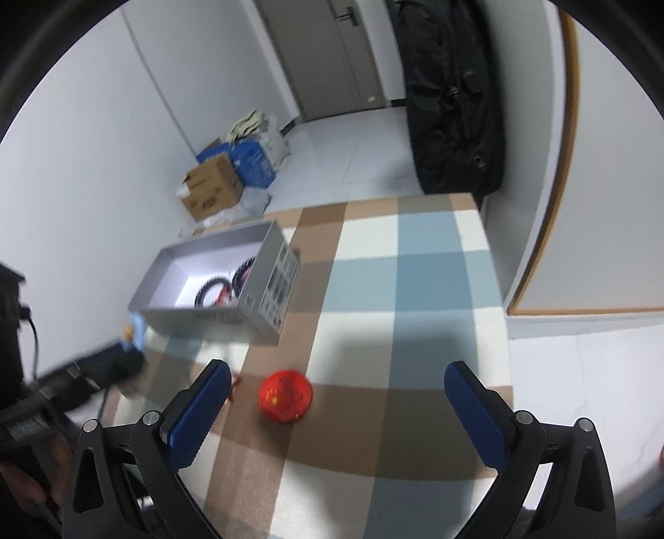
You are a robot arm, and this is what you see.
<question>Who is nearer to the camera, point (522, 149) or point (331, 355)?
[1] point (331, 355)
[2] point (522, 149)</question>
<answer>[1]</answer>
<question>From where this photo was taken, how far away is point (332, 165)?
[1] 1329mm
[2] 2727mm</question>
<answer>[1]</answer>
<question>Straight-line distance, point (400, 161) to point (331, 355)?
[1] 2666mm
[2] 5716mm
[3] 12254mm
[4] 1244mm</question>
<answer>[4]</answer>
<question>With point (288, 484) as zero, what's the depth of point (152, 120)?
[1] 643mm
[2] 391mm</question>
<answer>[1]</answer>
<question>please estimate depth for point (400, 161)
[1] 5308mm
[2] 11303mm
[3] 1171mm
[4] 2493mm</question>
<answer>[3]</answer>
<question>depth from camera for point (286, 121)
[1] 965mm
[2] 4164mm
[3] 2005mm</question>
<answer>[3]</answer>
